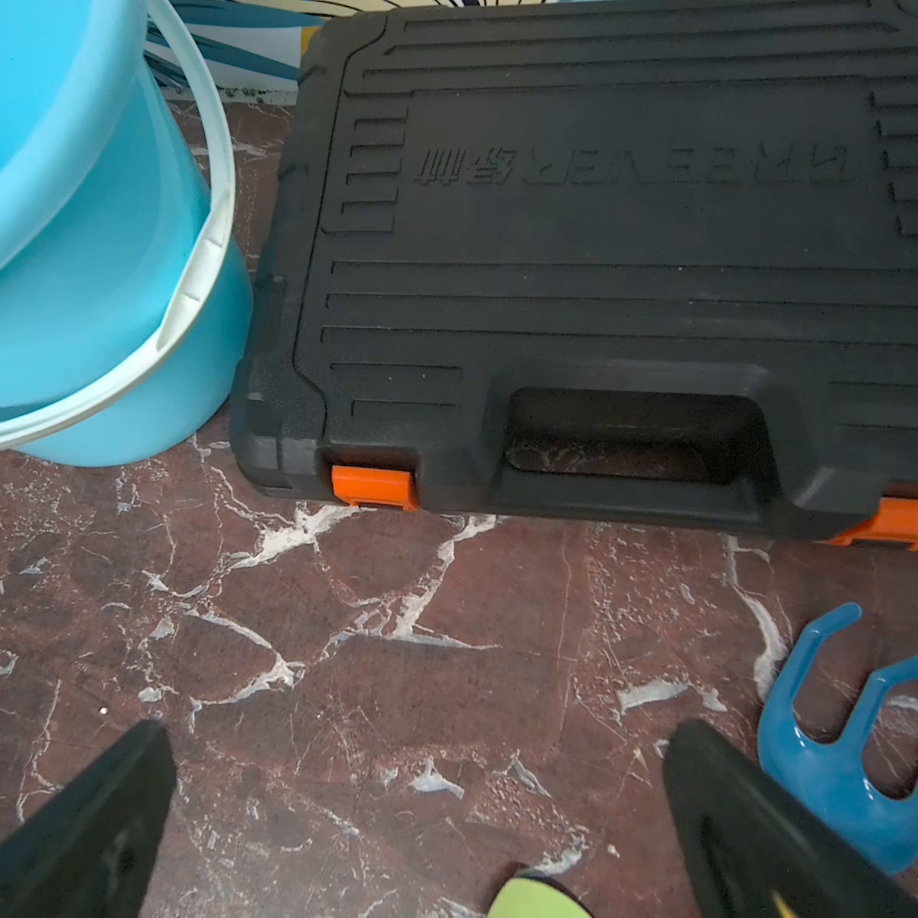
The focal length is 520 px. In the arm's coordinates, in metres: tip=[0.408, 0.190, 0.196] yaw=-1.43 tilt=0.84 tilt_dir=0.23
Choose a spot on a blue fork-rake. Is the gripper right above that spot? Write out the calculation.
Blue fork-rake: at (847, 756)
Spot straight below the gripper: (454, 699)
Offset right in the image ≈ 0.176 m
Offset up in the image ≈ -0.020 m
Image right, in the arm's axes = (cos(yaw), sin(yaw)) = (cos(-1.43), sin(-1.43)) = (0.140, -0.990)
Image up, in the arm's axes = (-sin(yaw), cos(yaw)) = (0.990, 0.140)
Move = offset right × image right + offset up × image up = 0.176 × (0.140, -0.990) + (-0.020) × (0.990, 0.140) = (0.005, -0.177) m
New position = tip + move = (0.408, 0.190) + (0.005, -0.177) = (0.413, 0.013) m
Distance to move = √(0.005² + (-0.177)²) = 0.177 m
Lined up (within 0.02 m)? 0.177 ≥ 0.02, so no
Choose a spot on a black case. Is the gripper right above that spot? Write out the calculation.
Black case: at (647, 239)
Spot straight below the gripper: (454, 699)
Offset right in the image ≈ 0.097 m
Offset up in the image ≈ 0.187 m
Image right, in the arm's axes = (cos(yaw), sin(yaw)) = (cos(-1.43), sin(-1.43)) = (0.140, -0.990)
Image up, in the arm's axes = (-sin(yaw), cos(yaw)) = (0.990, 0.140)
Move = offset right × image right + offset up × image up = 0.097 × (0.140, -0.990) + 0.187 × (0.990, 0.140) = (0.199, -0.070) m
New position = tip + move = (0.408, 0.190) + (0.199, -0.070) = (0.607, 0.120) m
Distance to move = √(0.199² + (-0.070)²) = 0.211 m
Lined up (within 0.02 m)? 0.211 ≥ 0.02, so no
